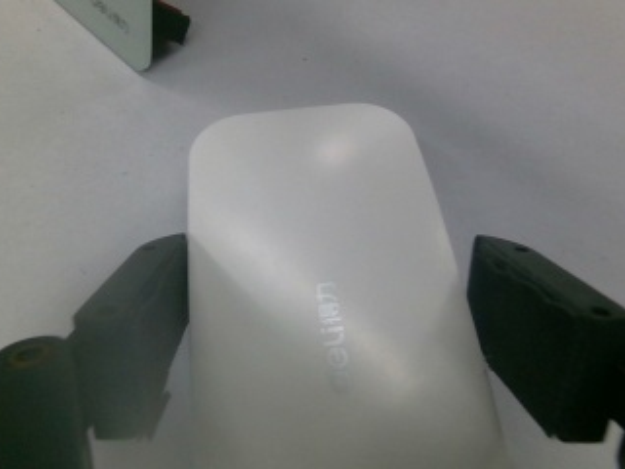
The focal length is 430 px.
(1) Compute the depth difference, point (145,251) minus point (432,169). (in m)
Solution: About -0.056 metres
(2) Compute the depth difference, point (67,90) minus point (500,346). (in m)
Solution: About 0.061 metres
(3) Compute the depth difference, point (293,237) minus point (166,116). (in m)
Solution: About -0.057 metres
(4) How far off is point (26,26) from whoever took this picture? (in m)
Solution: About 0.157 metres
